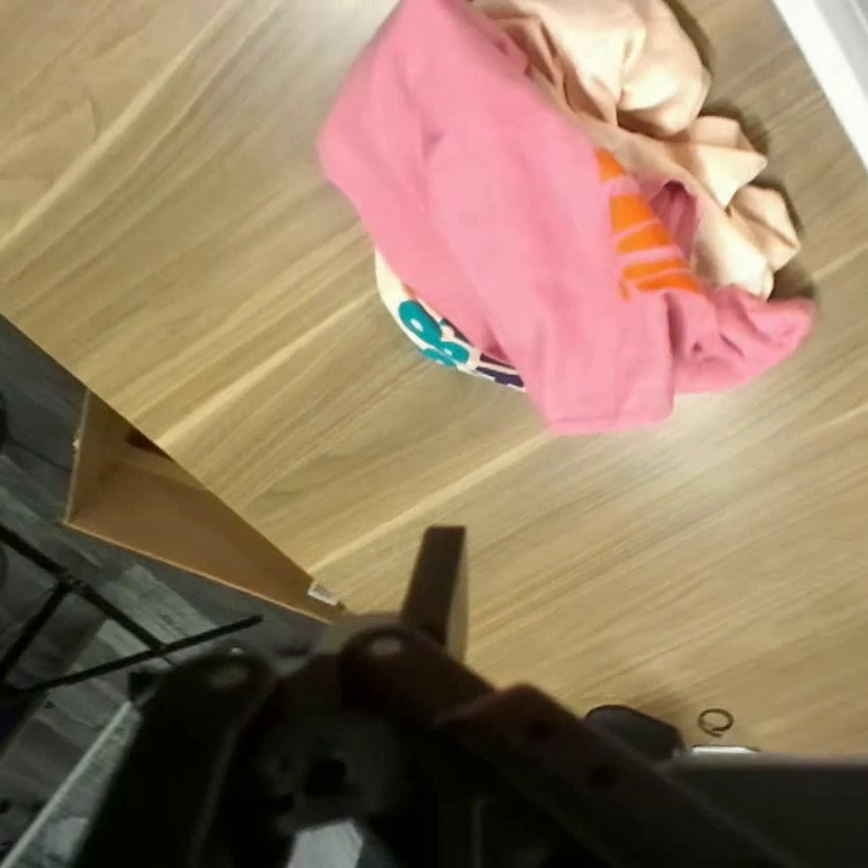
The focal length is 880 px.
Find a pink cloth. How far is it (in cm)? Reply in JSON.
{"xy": [468, 170], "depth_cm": 45.1}
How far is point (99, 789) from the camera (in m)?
2.24
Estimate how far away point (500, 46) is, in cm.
43.3
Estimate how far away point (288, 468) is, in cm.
71.0
